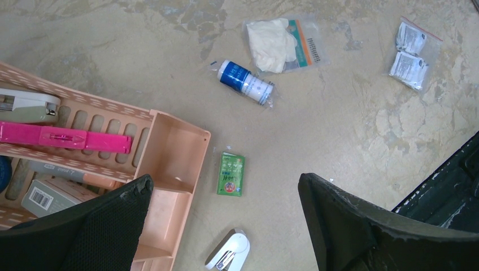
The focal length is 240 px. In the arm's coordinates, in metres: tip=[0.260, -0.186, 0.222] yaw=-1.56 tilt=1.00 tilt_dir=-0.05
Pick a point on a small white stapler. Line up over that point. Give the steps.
Small white stapler: at (226, 259)
Spot straight below the gripper: (224, 179)
Error right in the picture ≈ 0.005 m
Error up in the picture ≈ -0.104 m
Picture right, in the arm's axes = (cos(yaw), sin(yaw)) = (cos(-1.56), sin(-1.56)) = (0.011, -1.000)
Picture up, in the arm's axes = (-sin(yaw), cos(yaw)) = (1.000, 0.011)
Move = error right × picture right + error up × picture up = 0.005 × (0.011, -1.000) + (-0.104) × (1.000, 0.011) = (-0.104, -0.006) m
Goal = tip + move = (0.260, -0.186) + (-0.104, -0.006) = (0.156, -0.192) m
Length of the move = √((-0.104)² + (-0.006)²) = 0.104 m
Lined up to begin with (within 0.02 m)? 0.104 ≥ 0.02, so no
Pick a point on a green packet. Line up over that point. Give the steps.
Green packet: at (231, 166)
Spot straight below the gripper: (224, 179)
Error right in the picture ≈ 0.010 m
Error up in the picture ≈ 0.017 m
Picture right, in the arm's axes = (cos(yaw), sin(yaw)) = (cos(-1.56), sin(-1.56)) = (0.011, -1.000)
Picture up, in the arm's axes = (-sin(yaw), cos(yaw)) = (1.000, 0.011)
Move = error right × picture right + error up × picture up = 0.010 × (0.011, -1.000) + 0.017 × (1.000, 0.011) = (0.017, -0.010) m
Goal = tip + move = (0.260, -0.186) + (0.017, -0.010) = (0.277, -0.196) m
Length of the move = √(0.017² + (-0.010)²) = 0.01972 m
Lined up to begin with (within 0.02 m)? 0.01972 < 0.02, so yes
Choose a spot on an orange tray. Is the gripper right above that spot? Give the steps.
Orange tray: at (170, 142)
Spot straight below the gripper: (224, 179)
Error right in the picture ≈ -0.077 m
Error up in the picture ≈ 0.051 m
Picture right, in the arm's axes = (cos(yaw), sin(yaw)) = (cos(-1.56), sin(-1.56)) = (0.011, -1.000)
Picture up, in the arm's axes = (-sin(yaw), cos(yaw)) = (1.000, 0.011)
Move = error right × picture right + error up × picture up = -0.077 × (0.011, -1.000) + 0.051 × (1.000, 0.011) = (0.050, 0.078) m
Goal = tip + move = (0.260, -0.186) + (0.050, 0.078) = (0.310, -0.108) m
Length of the move = √(0.050² + 0.078²) = 0.093 m
Lined up (within 0.02 m)? 0.093 ≥ 0.02, so no
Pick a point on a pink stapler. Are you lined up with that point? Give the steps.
Pink stapler: at (17, 132)
Spot straight below the gripper: (224, 179)
Error right in the picture ≈ -0.255 m
Error up in the picture ≈ 0.055 m
Picture right, in the arm's axes = (cos(yaw), sin(yaw)) = (cos(-1.56), sin(-1.56)) = (0.011, -1.000)
Picture up, in the arm's axes = (-sin(yaw), cos(yaw)) = (1.000, 0.011)
Move = error right × picture right + error up × picture up = -0.255 × (0.011, -1.000) + 0.055 × (1.000, 0.011) = (0.052, 0.256) m
Goal = tip + move = (0.260, -0.186) + (0.052, 0.256) = (0.312, 0.070) m
Length of the move = √(0.052² + 0.256²) = 0.261 m
Lined up (within 0.02 m)? 0.261 ≥ 0.02, so no
